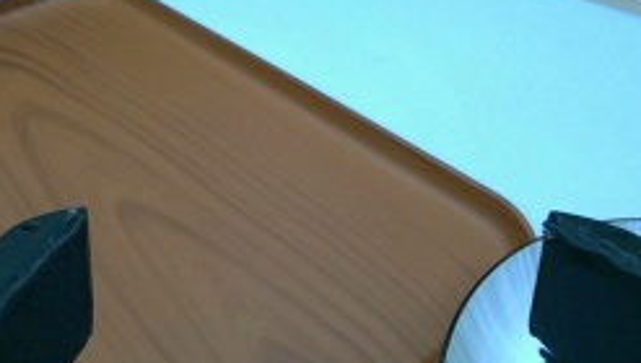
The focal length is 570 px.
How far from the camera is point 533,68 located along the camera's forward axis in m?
0.35

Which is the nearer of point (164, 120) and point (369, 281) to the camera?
point (369, 281)

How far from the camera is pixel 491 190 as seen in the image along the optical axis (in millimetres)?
250

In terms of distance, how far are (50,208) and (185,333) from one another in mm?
96

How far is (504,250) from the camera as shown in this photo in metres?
0.24

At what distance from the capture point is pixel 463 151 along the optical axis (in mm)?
294

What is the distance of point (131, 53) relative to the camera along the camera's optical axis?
0.35 meters

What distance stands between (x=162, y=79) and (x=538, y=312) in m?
0.28

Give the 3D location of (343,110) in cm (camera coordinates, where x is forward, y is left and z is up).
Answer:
(29.1, -1.1, 3.6)

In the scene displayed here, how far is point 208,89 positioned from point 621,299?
10.69 inches

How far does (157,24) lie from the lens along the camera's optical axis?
0.38 metres

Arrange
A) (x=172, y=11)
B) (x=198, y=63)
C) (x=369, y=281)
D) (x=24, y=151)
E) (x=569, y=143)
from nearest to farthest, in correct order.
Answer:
(x=369, y=281) → (x=24, y=151) → (x=569, y=143) → (x=198, y=63) → (x=172, y=11)

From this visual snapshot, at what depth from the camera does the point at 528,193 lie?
0.27m

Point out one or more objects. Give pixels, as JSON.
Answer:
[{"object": "tray", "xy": [97, 208]}]

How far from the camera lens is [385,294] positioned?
8.70 inches

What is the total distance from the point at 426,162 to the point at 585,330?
18.0 centimetres

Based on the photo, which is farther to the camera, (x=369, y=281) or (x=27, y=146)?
(x=27, y=146)

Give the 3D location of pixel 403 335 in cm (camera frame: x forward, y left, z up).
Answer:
(20.8, -2.9, -5.6)
